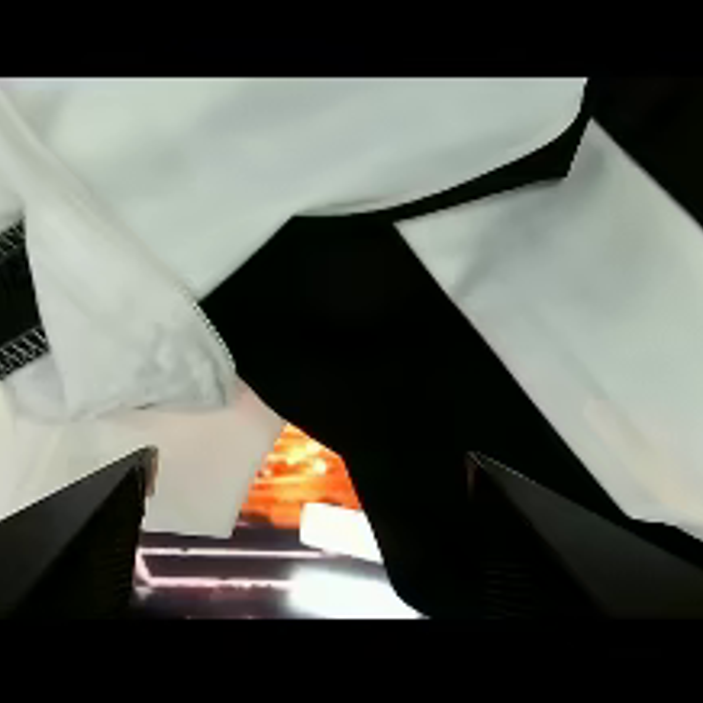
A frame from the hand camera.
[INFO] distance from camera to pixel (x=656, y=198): 8 in
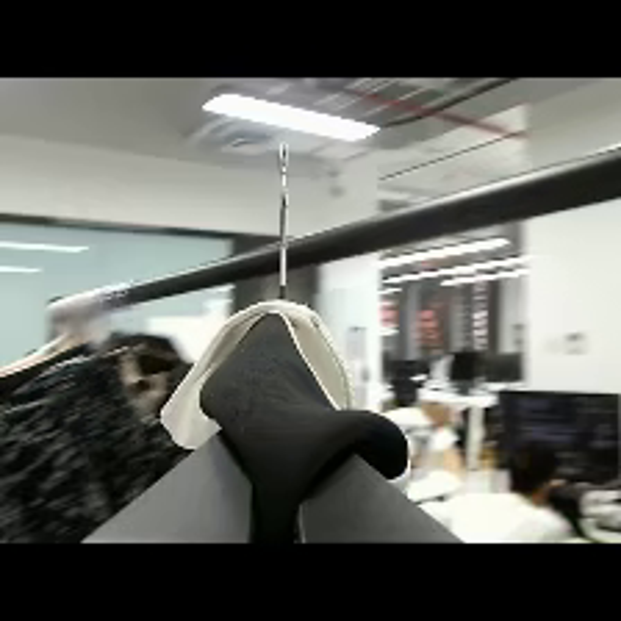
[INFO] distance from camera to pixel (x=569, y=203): 28 in
